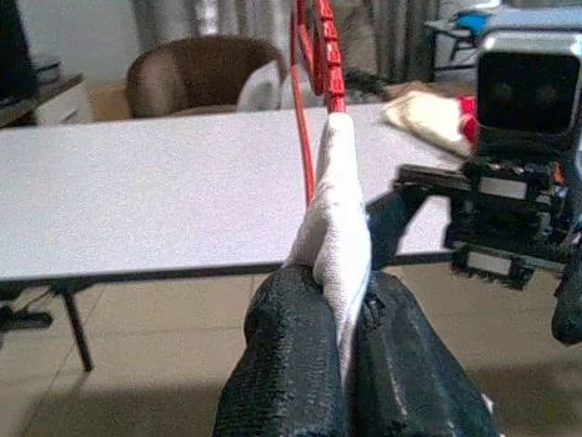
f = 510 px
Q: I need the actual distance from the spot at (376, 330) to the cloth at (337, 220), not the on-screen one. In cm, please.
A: 2.4 centimetres
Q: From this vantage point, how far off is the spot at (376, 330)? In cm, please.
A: 7.0 centimetres
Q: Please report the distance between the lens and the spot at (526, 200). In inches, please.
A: 8.8 inches
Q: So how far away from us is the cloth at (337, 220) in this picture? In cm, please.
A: 8.8 centimetres
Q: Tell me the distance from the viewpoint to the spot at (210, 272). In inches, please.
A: 22.9 inches
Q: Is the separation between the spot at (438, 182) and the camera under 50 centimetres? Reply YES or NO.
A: YES
